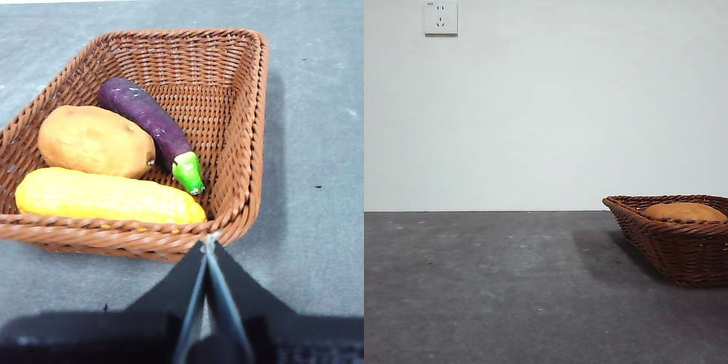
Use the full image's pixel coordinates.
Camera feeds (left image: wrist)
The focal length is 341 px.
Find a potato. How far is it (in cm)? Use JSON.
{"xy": [93, 142], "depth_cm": 23.8}
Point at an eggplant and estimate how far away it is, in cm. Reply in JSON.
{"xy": [149, 120], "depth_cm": 27.9}
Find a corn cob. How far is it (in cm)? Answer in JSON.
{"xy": [108, 198], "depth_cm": 21.7}
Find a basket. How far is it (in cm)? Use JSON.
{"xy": [255, 151], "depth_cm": 22.4}
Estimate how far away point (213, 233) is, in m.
0.18
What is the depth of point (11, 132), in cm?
25.3
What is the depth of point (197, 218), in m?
0.22
